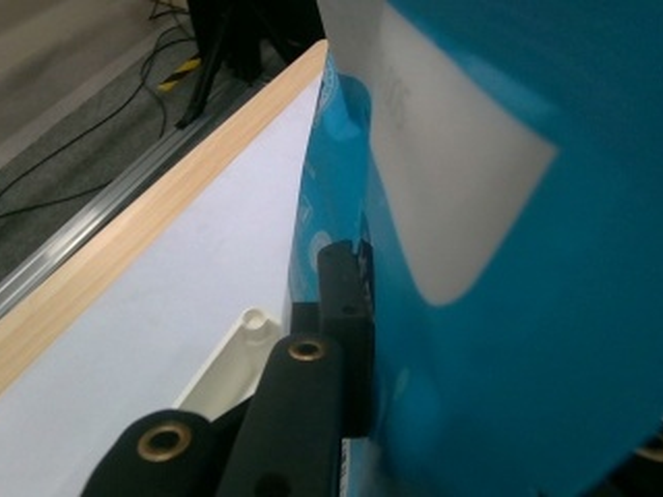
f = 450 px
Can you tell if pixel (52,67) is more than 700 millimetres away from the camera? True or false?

True

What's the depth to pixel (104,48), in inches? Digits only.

68.1

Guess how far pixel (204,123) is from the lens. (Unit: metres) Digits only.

1.521

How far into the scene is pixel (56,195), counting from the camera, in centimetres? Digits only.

130.7

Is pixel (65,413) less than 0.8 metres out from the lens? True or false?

True

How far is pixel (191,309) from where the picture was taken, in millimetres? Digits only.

421

